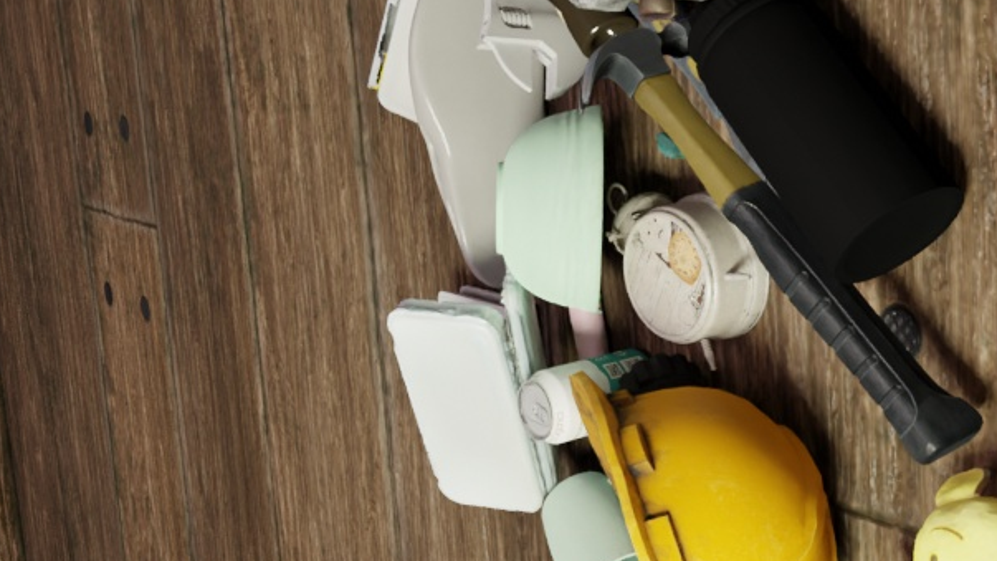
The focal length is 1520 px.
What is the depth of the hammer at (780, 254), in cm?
91.4
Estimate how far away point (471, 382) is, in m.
1.139
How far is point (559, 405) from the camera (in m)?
1.099
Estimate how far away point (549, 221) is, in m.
1.058
